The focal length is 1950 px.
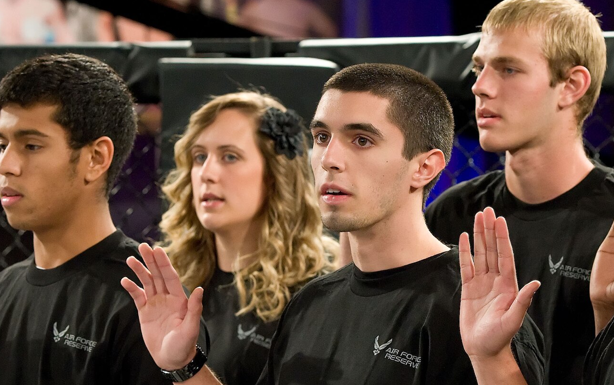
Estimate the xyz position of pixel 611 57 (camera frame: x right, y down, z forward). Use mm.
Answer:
(717, -318, 4581)

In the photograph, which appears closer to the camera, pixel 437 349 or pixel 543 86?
pixel 437 349

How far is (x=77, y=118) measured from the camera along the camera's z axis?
394 centimetres

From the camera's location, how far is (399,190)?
332cm

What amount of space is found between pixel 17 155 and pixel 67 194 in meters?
0.13

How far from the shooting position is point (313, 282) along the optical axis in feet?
11.7

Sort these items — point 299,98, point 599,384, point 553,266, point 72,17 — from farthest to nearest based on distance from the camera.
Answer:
1. point 72,17
2. point 299,98
3. point 553,266
4. point 599,384

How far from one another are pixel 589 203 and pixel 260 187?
3.12 ft

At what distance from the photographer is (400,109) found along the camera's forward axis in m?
3.38

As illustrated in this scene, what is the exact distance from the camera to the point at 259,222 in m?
4.87

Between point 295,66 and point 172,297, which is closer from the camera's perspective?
point 172,297

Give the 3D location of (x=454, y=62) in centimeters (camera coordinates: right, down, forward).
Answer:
(36, -32, 476)

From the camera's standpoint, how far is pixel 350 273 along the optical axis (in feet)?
11.4

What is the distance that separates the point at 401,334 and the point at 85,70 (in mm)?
1219

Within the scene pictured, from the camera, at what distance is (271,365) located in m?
3.50

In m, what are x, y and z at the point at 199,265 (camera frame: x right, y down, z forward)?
(-0.27, 0.18, 4.91)

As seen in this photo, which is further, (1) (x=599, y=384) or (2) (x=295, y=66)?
(2) (x=295, y=66)

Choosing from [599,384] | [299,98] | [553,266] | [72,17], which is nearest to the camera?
[599,384]

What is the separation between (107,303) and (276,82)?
1309 millimetres

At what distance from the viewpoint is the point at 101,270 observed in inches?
151

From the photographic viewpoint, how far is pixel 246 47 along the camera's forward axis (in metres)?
5.27

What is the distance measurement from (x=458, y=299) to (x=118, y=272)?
3.03 ft

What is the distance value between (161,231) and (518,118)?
1.34 m
